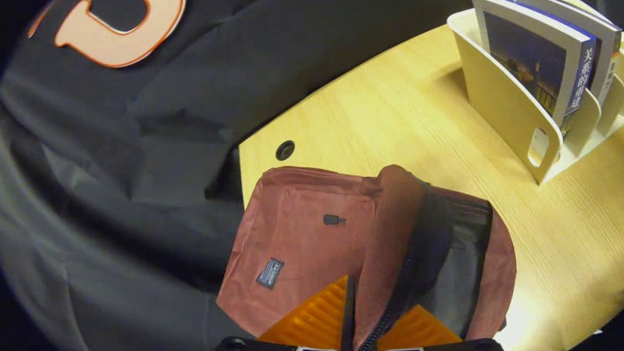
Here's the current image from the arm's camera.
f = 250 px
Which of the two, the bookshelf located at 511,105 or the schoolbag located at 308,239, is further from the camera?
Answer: the schoolbag
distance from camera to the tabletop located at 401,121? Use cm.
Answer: 44.4 cm
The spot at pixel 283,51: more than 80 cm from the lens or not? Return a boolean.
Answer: false
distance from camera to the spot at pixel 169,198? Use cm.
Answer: 58.9 cm
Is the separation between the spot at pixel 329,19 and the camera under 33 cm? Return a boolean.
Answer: false
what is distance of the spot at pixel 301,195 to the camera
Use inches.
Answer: 15.7 in
